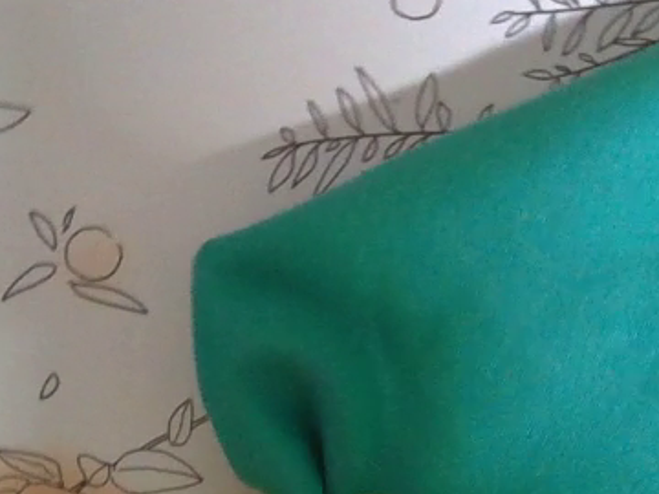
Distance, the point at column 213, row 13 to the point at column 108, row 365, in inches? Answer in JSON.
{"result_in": 2.0}
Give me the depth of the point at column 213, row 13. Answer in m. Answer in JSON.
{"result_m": 0.098}
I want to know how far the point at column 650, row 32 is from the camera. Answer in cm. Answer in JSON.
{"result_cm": 9.8}
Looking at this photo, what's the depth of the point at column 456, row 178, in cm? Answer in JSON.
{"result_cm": 9.1}
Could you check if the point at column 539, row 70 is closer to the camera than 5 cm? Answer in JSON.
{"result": false}
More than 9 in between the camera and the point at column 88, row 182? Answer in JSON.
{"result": false}
